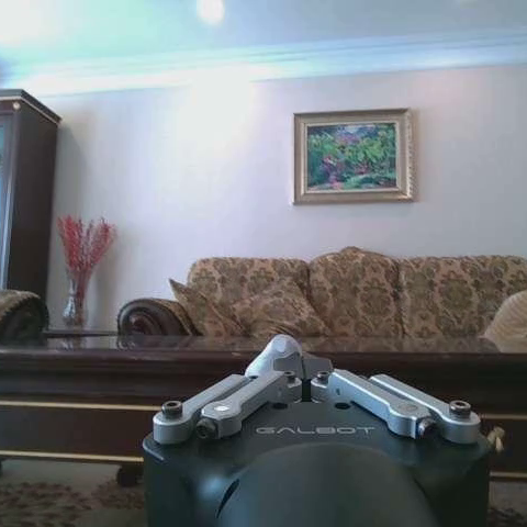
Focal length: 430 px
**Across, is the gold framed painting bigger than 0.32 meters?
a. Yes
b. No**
a.

